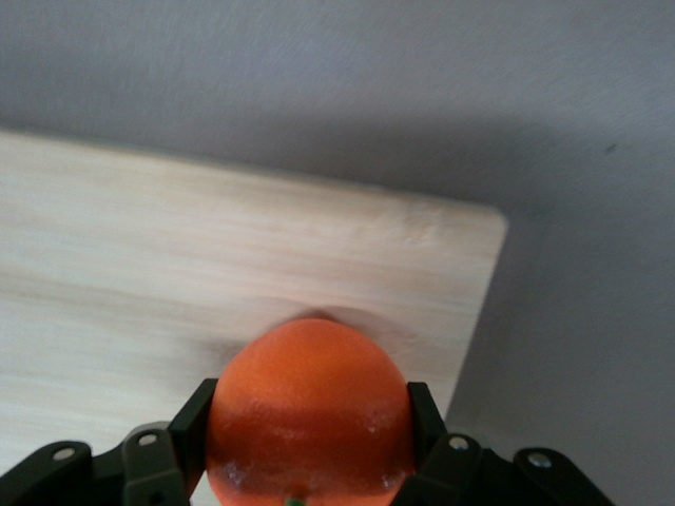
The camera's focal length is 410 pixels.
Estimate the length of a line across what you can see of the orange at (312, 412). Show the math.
True size ≈ 6.5 cm
Opposite edges: (210, 412), (409, 412)
Apparent size = 409 − 210 = 199 px
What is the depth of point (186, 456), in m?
0.118
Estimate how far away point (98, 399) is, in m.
0.188
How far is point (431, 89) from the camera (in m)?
0.148
